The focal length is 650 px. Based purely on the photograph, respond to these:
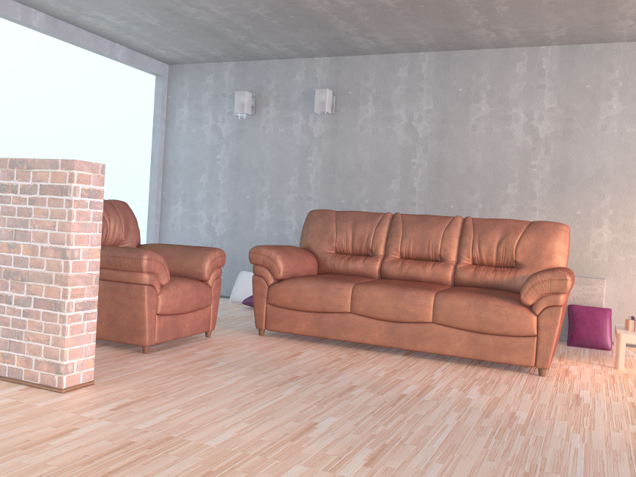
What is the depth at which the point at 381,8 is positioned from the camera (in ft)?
15.9

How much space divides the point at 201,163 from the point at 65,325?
4186 millimetres

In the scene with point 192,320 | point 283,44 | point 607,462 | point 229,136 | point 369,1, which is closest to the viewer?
point 607,462

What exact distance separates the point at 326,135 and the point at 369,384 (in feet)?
11.2

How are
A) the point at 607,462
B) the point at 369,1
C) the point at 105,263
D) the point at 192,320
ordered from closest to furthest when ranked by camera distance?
the point at 607,462 < the point at 105,263 < the point at 192,320 < the point at 369,1

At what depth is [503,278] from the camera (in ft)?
15.1

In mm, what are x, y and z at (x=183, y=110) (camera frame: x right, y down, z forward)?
(-1457, -1389, 7010)

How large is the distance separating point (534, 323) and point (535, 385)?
396mm

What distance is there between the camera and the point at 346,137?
628cm

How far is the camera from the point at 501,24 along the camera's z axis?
5080 mm

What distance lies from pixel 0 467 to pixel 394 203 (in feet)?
14.9

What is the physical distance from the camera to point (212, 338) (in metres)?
4.46

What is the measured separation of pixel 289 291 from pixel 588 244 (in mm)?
2630

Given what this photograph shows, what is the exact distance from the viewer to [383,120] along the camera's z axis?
614cm

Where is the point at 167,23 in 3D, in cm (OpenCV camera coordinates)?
(-129, -184, 556)

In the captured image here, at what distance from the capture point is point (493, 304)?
404 cm

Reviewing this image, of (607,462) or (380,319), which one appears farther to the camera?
(380,319)

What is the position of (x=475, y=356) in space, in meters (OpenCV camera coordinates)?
(0.99, 0.74, 4.09)

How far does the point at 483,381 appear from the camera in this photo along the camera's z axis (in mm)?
3727

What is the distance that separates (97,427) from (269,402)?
2.65 ft

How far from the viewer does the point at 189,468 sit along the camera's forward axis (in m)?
2.15

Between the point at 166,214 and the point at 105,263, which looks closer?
the point at 105,263

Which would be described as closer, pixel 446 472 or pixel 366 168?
pixel 446 472
